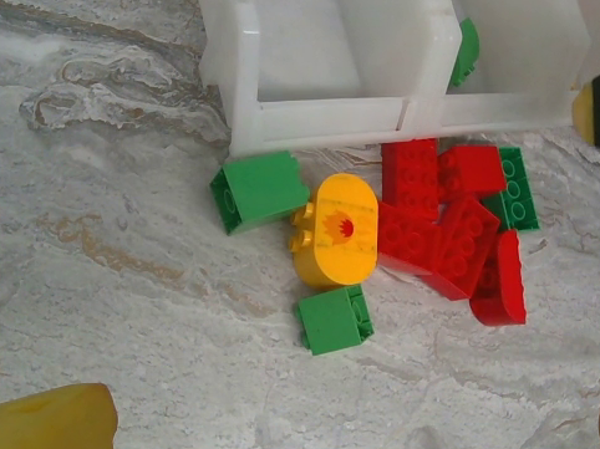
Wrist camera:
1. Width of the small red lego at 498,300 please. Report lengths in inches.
About 1.1in.
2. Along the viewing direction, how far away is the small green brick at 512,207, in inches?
The depth is 13.4in.
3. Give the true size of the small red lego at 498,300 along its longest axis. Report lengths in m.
0.052m end to end.
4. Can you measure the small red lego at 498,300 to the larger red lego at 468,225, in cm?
That's roughly 5.2cm.
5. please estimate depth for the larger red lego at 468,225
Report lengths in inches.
Roughly 12.7in from the viewpoint.
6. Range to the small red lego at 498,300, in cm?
Maybe 31.6cm.
